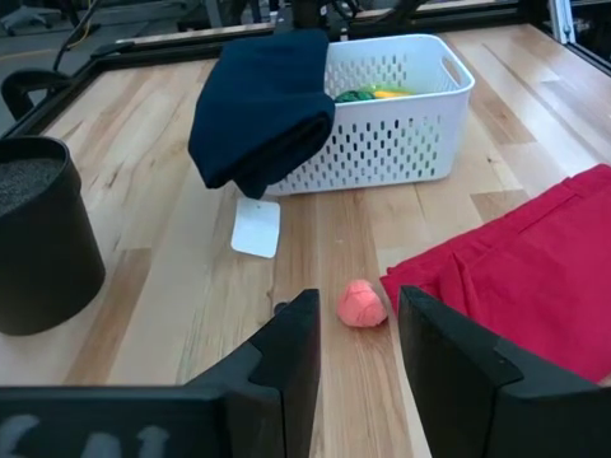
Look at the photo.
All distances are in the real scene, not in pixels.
Operator: Please give distance of pixel (x=348, y=130) from pixel (x=107, y=154).
Robot: Approximately 31 cm.
Operator: So how far away from us is pixel (x=348, y=130) in this picture?
Robot: Approximately 32 cm.
Operator: Is it pixel (x=539, y=277) or pixel (x=97, y=31) that's closer to the camera?
Robot: Pixel (x=539, y=277).
Operator: Identify whichever of pixel (x=525, y=111) and pixel (x=163, y=22) lies farther from the camera.
Robot: Pixel (x=163, y=22).
Operator: How far apart, point to point, are pixel (x=97, y=31) and pixel (x=163, y=22)?
Robot: Approximately 69 cm.
Operator: Pixel (x=539, y=277) to pixel (x=525, y=111), how far?
Robot: Approximately 27 cm.
